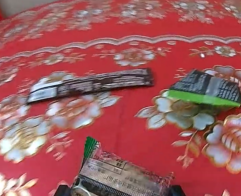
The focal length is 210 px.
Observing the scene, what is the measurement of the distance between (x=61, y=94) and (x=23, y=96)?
0.064 meters

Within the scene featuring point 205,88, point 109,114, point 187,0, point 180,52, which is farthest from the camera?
point 187,0

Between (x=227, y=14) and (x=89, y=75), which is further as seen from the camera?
(x=227, y=14)

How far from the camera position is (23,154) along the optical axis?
17.9 cm

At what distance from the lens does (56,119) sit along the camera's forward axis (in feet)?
0.666

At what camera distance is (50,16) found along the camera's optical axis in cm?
46.0

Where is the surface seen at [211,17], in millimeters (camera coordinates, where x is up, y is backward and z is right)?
(147, -320, 155)

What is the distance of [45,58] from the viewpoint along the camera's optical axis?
0.302 metres

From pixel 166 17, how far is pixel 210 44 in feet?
0.368

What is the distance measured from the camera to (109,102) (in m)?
0.206

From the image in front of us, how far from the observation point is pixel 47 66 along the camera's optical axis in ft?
0.930

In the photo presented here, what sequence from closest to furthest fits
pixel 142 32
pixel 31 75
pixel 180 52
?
pixel 180 52
pixel 31 75
pixel 142 32

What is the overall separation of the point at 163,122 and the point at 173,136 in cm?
1.7

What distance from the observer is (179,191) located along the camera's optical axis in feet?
0.321

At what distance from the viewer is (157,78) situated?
0.221 m

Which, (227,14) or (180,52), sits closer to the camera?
(180,52)

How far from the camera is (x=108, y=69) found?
0.248 metres

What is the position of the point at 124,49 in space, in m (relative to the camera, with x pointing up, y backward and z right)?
(0.066, -0.276, 0.005)

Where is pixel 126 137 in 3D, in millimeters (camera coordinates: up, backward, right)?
(-33, -173, 5)

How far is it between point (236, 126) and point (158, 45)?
151 millimetres

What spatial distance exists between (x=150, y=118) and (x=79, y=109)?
0.072 metres

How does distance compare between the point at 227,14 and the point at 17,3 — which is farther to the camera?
the point at 17,3

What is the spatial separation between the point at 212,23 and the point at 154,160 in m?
0.258
